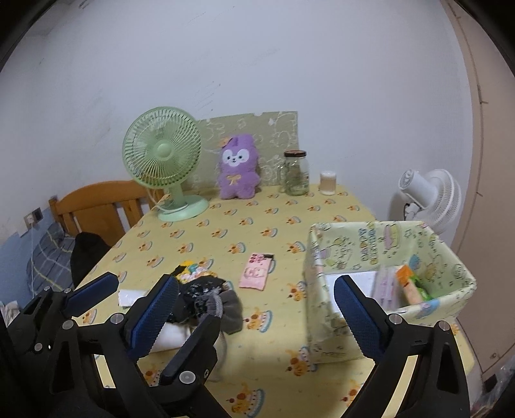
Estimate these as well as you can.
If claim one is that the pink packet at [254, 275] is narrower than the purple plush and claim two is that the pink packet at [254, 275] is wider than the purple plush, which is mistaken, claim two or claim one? Claim two
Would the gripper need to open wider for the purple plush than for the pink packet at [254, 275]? Yes
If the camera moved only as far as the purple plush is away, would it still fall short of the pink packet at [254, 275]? No
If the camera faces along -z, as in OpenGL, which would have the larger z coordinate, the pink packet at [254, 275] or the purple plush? The pink packet
